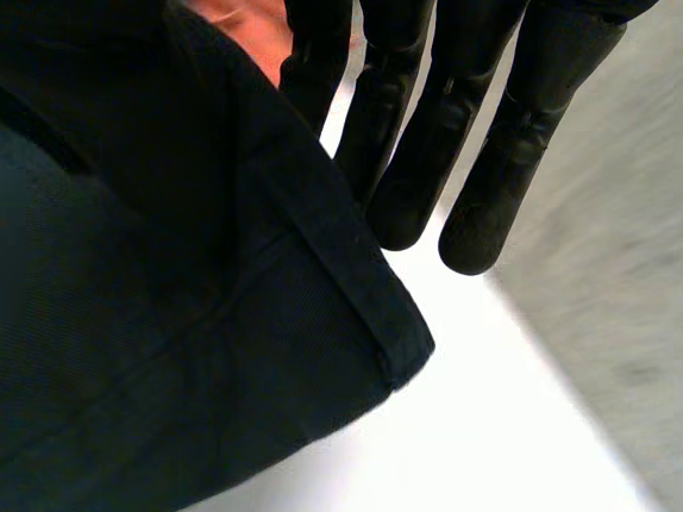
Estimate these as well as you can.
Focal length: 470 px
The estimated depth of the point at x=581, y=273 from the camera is 55.3 centimeters.
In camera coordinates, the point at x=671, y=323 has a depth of 48.6 centimeters.
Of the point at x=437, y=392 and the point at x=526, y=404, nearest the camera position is the point at x=437, y=392.
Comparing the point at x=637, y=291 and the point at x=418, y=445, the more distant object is the point at x=637, y=291.
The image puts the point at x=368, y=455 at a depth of 26.5 centimeters.
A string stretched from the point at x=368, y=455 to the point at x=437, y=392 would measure 10.5 centimeters.
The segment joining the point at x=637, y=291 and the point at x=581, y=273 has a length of 6.0 centimeters.
